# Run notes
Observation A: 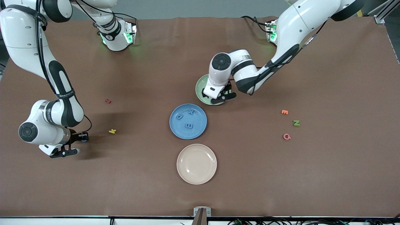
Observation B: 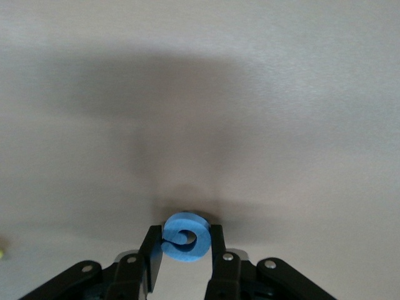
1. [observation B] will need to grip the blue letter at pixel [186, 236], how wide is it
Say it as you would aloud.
Thirty-one millimetres
